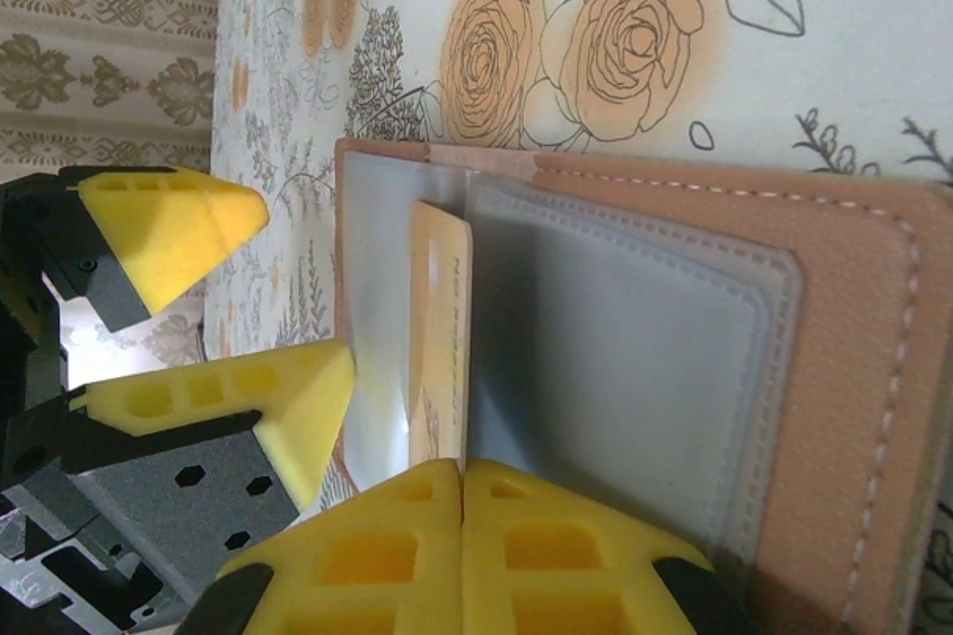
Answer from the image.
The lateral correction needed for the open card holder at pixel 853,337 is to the right.
